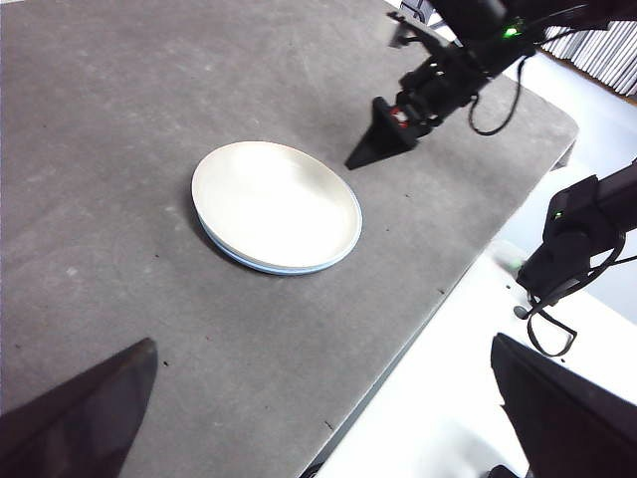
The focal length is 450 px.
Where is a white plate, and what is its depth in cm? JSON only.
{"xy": [275, 208], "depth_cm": 55.0}
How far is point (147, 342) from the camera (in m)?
0.12
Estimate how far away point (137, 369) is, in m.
0.11
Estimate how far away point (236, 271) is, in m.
0.49
